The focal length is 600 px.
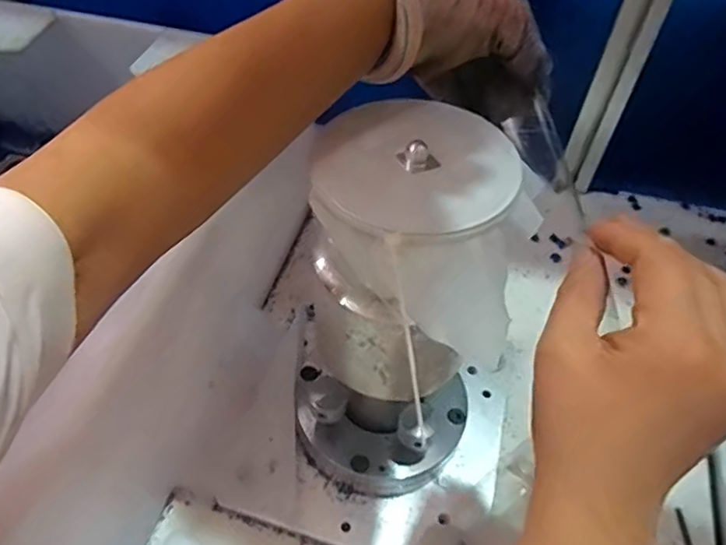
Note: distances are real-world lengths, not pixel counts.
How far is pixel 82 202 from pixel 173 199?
0.04 meters

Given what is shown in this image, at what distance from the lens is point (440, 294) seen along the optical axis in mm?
283

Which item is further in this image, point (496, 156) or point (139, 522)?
point (139, 522)

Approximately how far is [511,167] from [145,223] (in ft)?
0.60

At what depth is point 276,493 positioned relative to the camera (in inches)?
18.86

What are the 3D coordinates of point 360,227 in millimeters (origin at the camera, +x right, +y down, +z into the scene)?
(-1, -21, 287)

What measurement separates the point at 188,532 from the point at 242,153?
320mm

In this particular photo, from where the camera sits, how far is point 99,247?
0.825 ft

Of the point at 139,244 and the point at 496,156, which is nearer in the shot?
the point at 139,244

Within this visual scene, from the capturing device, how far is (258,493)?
1.574 ft

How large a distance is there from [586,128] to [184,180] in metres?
0.53

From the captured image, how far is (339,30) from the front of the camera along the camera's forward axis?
0.29 meters

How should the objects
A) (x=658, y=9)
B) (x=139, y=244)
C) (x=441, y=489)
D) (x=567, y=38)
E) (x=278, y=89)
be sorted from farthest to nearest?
1. (x=567, y=38)
2. (x=658, y=9)
3. (x=441, y=489)
4. (x=278, y=89)
5. (x=139, y=244)

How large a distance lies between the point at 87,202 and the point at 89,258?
24 mm

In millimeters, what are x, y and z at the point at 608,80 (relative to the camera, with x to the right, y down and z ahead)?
(252, -198, 641)

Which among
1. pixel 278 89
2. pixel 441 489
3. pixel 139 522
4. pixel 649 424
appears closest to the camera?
pixel 649 424

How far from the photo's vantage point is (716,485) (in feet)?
1.67

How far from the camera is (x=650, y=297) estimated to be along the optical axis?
0.24 metres

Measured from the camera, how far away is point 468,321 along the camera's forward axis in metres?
0.28

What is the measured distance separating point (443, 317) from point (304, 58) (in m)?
0.14

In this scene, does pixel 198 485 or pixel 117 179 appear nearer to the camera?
pixel 117 179

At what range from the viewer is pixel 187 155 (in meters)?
0.26

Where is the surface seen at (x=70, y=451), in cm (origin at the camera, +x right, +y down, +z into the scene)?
(-16.2, 9.9, 31.9)
